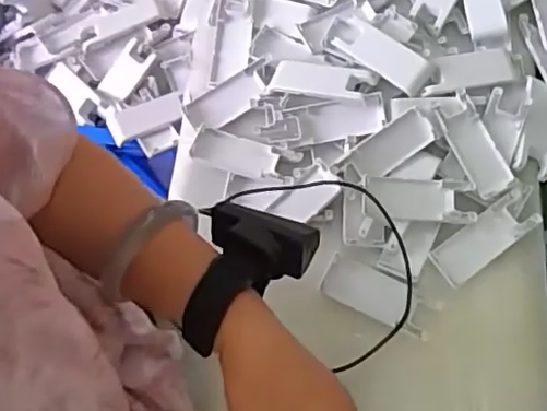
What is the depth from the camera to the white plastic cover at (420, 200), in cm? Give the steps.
Edge pixels: (365, 187), (456, 191)
Actual size across the view ~ 8.3 cm
Size in pixels = sqrt((456 - 365)**2 + (191 - 187)**2) = 91 px
Focal length ~ 620 px
Depth = focal length * actual size / size in pixels = 620 * 8.3 / 91 = 56.5 cm
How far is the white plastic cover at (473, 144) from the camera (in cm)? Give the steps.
Edge pixels: (442, 103), (495, 199)
Actual size across the view ~ 10.3 cm
Size in pixels = sqrt((495 - 442)**2 + (199 - 103)**2) = 110 px
Depth = focal length * actual size / size in pixels = 620 * 10.3 / 110 = 58.1 cm
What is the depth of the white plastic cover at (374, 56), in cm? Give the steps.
Edge pixels: (336, 26), (427, 81)
Actual size across the view ~ 10.4 cm
Size in pixels = sqrt((427 - 336)**2 + (81 - 26)**2) = 106 px
Depth = focal length * actual size / size in pixels = 620 * 10.4 / 106 = 60.8 cm
